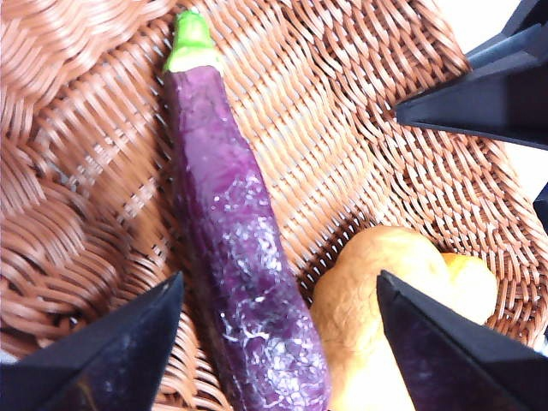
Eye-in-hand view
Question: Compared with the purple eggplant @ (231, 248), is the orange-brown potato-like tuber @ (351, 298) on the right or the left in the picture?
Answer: Right.

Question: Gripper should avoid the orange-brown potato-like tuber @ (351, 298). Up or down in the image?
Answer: Up.

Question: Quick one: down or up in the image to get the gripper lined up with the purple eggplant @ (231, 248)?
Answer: Up.

